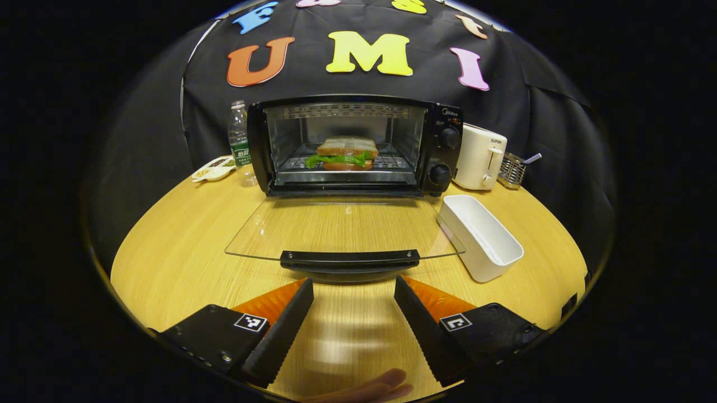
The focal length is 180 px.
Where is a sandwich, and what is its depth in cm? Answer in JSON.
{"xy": [347, 153], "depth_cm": 28.2}
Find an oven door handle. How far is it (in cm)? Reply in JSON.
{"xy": [389, 261], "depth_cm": 16.0}
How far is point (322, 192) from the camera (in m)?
0.299
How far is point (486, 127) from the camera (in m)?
0.601
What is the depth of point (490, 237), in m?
0.212
